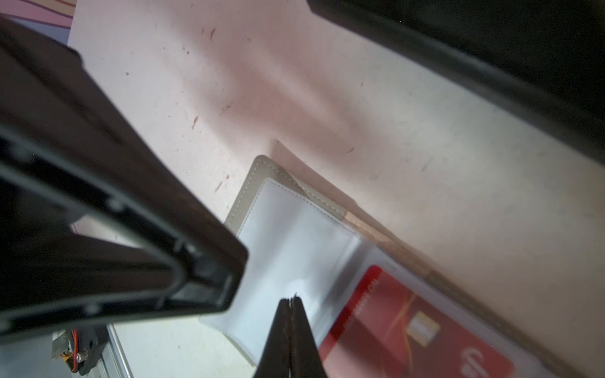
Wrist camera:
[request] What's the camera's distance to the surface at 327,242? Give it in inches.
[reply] Roughly 4.4 in.
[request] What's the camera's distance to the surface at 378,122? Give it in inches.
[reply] Roughly 4.1 in.
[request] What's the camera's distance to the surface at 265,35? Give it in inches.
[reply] Roughly 5.4 in.
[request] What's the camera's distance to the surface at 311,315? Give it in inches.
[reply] Roughly 4.5 in.
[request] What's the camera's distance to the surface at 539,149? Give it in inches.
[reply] Roughly 3.0 in.
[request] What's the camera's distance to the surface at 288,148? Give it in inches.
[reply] Roughly 5.1 in.
